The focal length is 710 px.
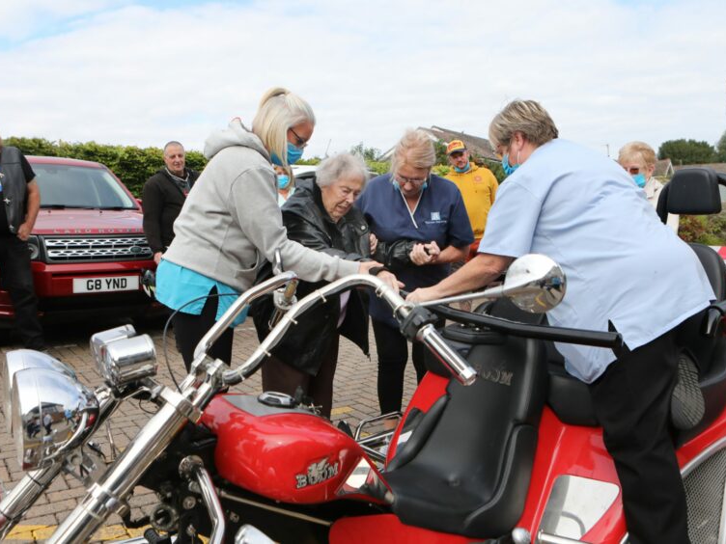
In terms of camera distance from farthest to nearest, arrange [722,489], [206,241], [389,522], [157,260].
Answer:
[157,260] > [206,241] > [722,489] > [389,522]

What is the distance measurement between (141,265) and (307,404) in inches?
195

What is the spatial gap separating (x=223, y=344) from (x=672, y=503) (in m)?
1.78

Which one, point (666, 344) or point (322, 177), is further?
point (322, 177)

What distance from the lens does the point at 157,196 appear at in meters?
6.72

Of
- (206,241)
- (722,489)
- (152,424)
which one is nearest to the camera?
(152,424)

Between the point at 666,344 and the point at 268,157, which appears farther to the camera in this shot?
the point at 268,157

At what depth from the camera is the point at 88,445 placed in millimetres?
1667

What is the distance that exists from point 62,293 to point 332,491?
5.15 meters

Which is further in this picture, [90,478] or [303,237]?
[303,237]

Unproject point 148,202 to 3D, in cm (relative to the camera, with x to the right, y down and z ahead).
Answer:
(-201, -66, 667)

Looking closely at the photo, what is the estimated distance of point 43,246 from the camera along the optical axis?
244 inches

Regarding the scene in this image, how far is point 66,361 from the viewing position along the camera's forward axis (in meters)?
6.10

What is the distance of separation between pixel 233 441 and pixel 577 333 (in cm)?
89

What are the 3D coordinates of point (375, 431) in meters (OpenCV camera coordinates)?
(0.08, 1.01, 4.51)

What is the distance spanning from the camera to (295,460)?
1.63 metres

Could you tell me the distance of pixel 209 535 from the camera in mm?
1659

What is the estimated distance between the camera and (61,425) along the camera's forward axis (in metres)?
1.43

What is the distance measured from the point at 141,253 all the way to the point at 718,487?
5505 mm

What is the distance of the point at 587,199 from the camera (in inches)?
89.2

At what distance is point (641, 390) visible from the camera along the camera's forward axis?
213 centimetres

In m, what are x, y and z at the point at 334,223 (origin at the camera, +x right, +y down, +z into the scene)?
(-0.13, -0.23, 3.33)

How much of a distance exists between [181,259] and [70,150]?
1289 cm
